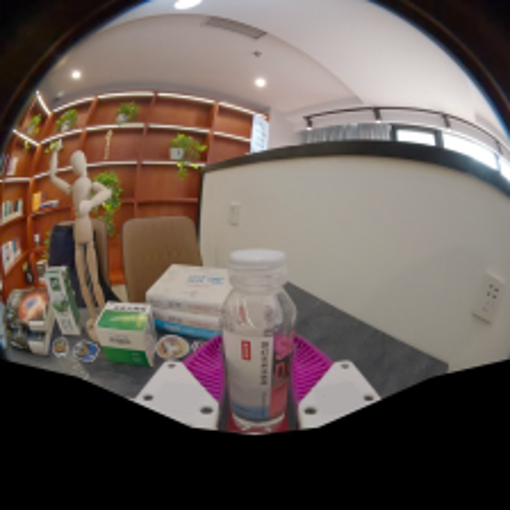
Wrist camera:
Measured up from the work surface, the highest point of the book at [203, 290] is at 8.1 centimetres.
